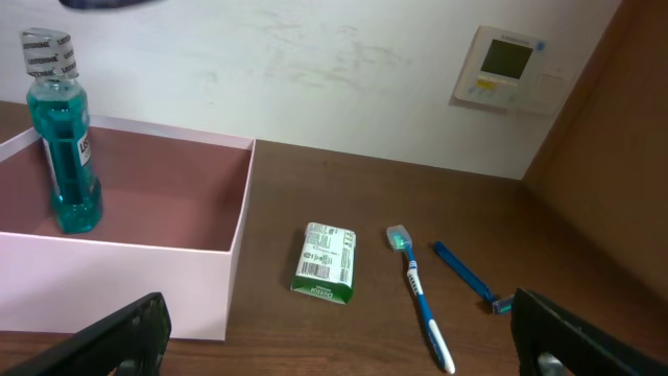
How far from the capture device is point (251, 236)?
381 mm

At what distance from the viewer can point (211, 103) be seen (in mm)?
575

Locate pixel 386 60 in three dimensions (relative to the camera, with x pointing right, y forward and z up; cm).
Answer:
(9.4, 56.9, 21.3)

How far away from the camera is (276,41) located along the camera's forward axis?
537 millimetres

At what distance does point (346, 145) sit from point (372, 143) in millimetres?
50

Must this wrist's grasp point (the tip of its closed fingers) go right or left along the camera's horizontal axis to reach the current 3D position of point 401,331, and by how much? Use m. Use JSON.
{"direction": "right", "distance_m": 0.065}

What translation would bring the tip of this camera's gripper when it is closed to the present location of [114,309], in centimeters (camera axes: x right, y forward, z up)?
(-14.9, 13.7, -5.0)

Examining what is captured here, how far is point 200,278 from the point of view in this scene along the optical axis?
0.738 feet

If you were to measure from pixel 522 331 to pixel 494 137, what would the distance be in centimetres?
65.4

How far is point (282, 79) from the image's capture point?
0.568 m

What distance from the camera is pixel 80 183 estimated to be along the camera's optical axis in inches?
12.14

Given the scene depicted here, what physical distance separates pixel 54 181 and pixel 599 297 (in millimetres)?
620

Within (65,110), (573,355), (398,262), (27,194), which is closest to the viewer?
(573,355)

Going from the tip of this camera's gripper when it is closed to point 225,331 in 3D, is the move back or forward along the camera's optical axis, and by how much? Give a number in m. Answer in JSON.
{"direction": "forward", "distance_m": 0.178}

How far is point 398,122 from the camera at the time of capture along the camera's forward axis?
630 mm

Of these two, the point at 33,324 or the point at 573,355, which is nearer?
the point at 573,355

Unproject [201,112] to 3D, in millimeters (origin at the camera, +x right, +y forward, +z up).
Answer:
(-222, 581, 128)

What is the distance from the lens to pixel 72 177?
30.0 centimetres

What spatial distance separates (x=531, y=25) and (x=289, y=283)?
574 mm

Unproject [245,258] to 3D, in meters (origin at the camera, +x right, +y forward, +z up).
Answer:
(-0.087, 0.348, -0.074)

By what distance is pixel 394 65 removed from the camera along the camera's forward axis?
1.885ft

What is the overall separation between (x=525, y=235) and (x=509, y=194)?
148mm

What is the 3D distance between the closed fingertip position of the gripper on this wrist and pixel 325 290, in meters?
0.228

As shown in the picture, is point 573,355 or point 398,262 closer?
point 573,355

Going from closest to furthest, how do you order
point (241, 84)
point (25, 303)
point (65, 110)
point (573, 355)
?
point (573, 355), point (25, 303), point (65, 110), point (241, 84)

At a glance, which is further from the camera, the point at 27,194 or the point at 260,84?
the point at 260,84

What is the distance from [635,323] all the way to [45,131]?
25.14 inches
